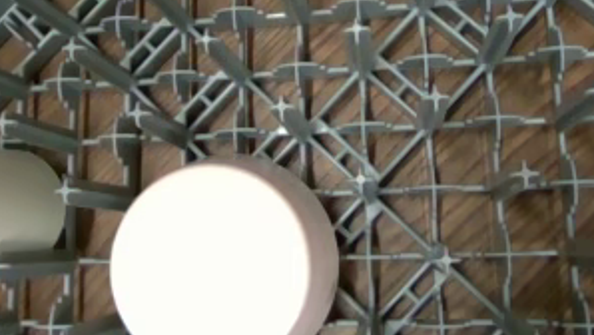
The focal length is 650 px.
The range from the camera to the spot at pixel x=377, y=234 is 0.380 m.
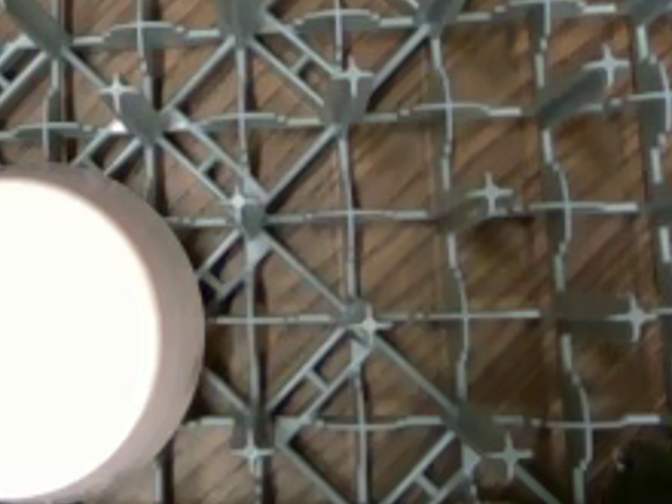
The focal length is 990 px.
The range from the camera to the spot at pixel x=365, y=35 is 0.390 m.
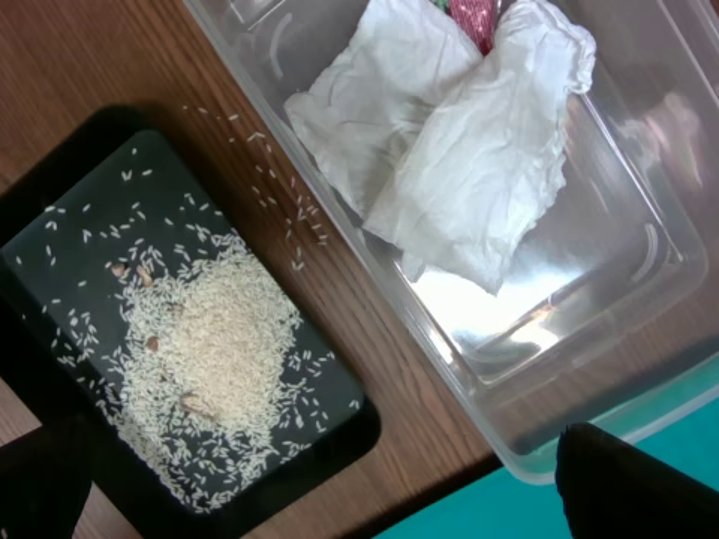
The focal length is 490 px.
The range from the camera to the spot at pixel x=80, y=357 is 0.340 m.
